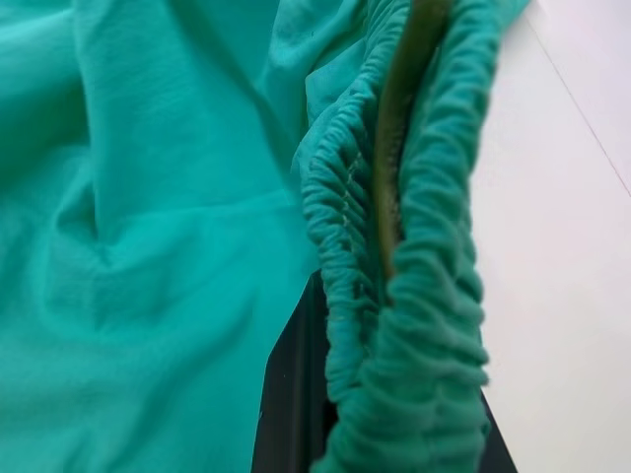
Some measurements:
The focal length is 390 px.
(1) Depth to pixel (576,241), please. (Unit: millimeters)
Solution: Depth: 200mm.
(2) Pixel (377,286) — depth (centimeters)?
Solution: I'd estimate 6.4cm.
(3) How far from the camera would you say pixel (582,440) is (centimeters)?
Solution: 16.6cm or so.
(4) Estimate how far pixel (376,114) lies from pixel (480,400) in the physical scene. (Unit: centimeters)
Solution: About 5.1cm apart.
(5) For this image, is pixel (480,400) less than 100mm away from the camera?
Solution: Yep
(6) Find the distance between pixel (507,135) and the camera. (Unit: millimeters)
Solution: Close to 209mm.
